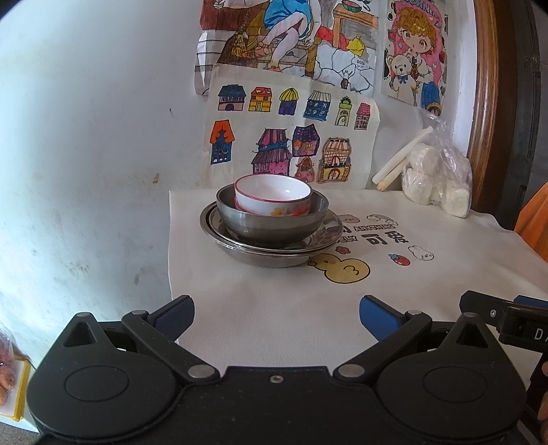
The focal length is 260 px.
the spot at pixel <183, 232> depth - 31 centimeters
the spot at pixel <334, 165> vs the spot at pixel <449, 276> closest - The spot at pixel <449, 276>
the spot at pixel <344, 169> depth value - 54 centimeters
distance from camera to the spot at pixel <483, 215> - 53 centimeters
